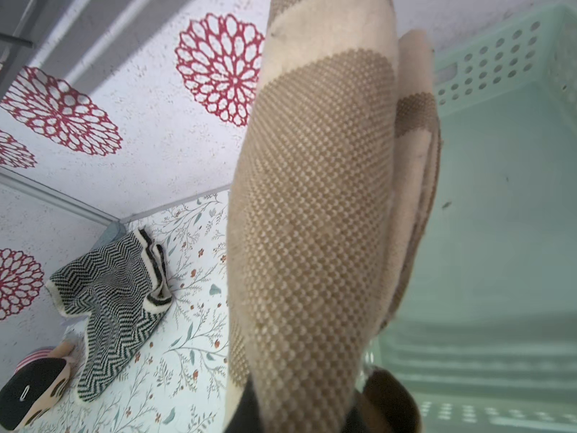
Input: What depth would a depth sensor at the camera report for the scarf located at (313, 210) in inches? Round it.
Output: 3 inches
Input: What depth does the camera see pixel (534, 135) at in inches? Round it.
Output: 10 inches
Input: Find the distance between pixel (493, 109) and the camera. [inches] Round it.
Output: 12 inches
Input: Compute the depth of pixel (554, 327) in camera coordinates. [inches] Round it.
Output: 8 inches
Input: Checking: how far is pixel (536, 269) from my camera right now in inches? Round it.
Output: 8 inches
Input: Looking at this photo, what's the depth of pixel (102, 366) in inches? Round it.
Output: 19 inches
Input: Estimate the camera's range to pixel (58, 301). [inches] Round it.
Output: 24 inches
